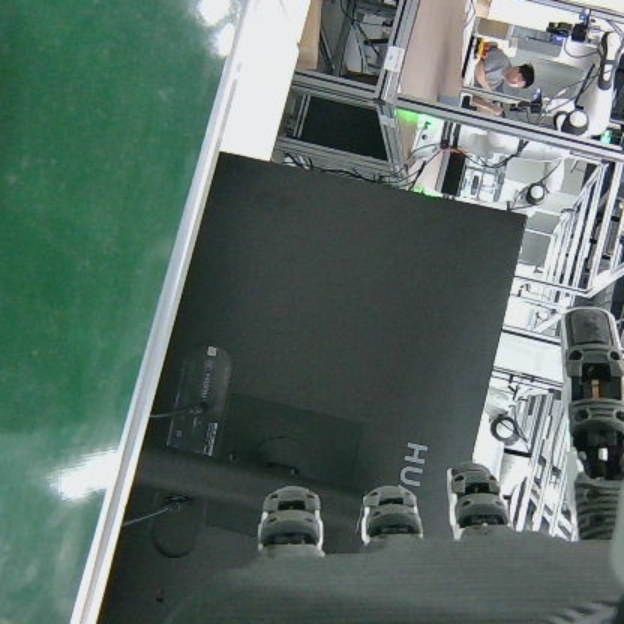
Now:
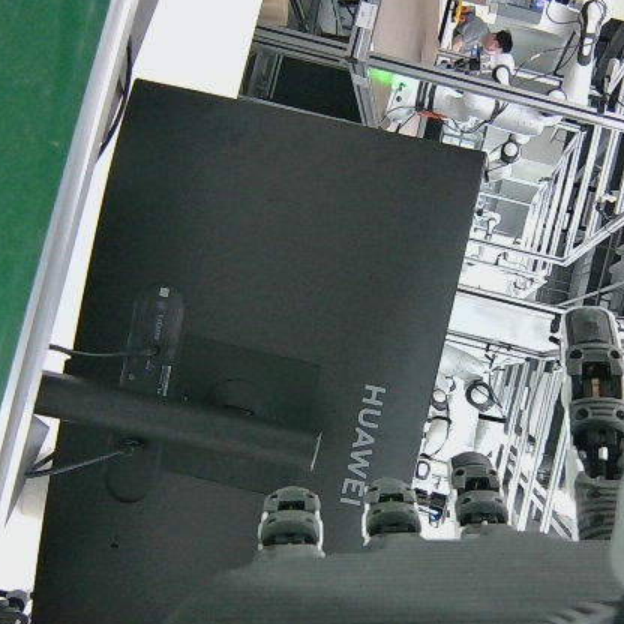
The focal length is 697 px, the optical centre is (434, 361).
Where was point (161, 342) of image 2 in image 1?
[208, 400]
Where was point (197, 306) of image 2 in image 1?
[243, 365]
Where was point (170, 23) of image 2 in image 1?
hidden
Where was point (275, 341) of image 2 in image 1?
[319, 399]
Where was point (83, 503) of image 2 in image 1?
[129, 557]
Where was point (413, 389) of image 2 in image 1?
[454, 447]
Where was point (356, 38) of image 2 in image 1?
[384, 81]
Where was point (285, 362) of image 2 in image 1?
[329, 420]
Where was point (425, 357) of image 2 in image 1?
[466, 416]
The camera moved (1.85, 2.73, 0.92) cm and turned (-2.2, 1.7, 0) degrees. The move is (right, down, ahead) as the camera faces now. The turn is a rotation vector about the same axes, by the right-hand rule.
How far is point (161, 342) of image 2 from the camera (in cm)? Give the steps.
In image 1: (208, 400)
Lens distortion: small
With the camera's turn undone = (208, 400) rotated by (2.2, -1.7, 0) degrees = (185, 373)
Parallax in y = 373 − 342 = 31 px
Pixels from centre = 373 − 361 = 12 px
Depth = (focal length × move down − pixels from centre × move ahead) / parallax = (697 × 2.73 − 12 × 0.92) / 31 = (1902.81 − 11.04) / 31 = 1891.77 / 31 = 61.0 cm
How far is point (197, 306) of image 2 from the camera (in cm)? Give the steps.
In image 1: (243, 365)
Lens distortion: small
With the camera's turn undone = (243, 365) rotated by (2.2, -1.7, 0) degrees = (220, 338)
Parallax in y = 338 − 306 = 32 px
Pixels from centre = 338 − 361 = -23 px
Depth = (focal length × move down − pixels from centre × move ahead) / parallax = (697 × 2.73 − (-23) × 0.92) / 32 = (1902.81 − (-21.16)) / 32 = 1923.97 / 32 = 60.1 cm
